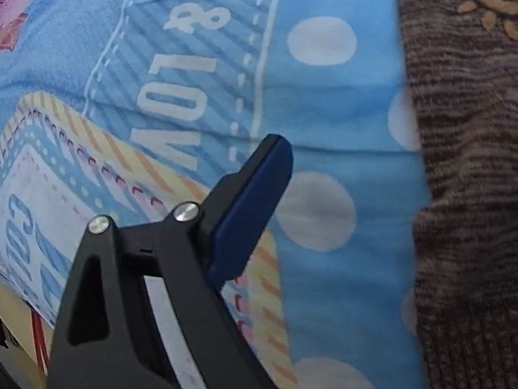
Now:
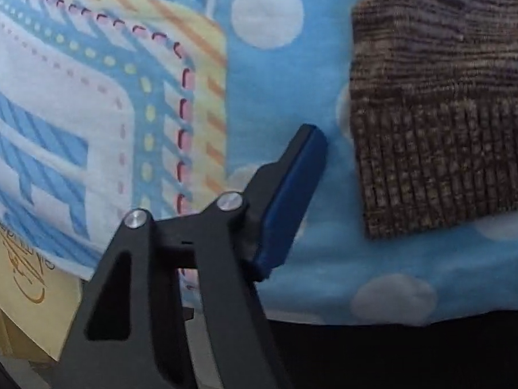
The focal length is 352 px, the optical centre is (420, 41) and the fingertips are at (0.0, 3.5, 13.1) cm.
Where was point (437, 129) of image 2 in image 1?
[506, 332]
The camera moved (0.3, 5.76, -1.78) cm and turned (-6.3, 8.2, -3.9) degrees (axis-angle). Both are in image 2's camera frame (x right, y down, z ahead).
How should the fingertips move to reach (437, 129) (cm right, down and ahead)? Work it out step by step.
In image 1: (506, 332)
Lens distortion: too large to triangulate
Estimated depth ≈ 11.5 cm
Right of the camera = (x − centre x) × depth ÷ focal length = (437 − 420) × 11.5 ÷ 352 = 0.6 cm
Down from the camera = (y − centre y) × depth ÷ focal length = (129 − 41) × 11.5 ÷ 352 = 2.9 cm
Offset = (right, down, depth) − fingertips = (0.6, 2.9, 11.5) − (0.0, 3.5, 13.1) = (0.6, -0.6, -1.6) cm
Between the fingers? yes
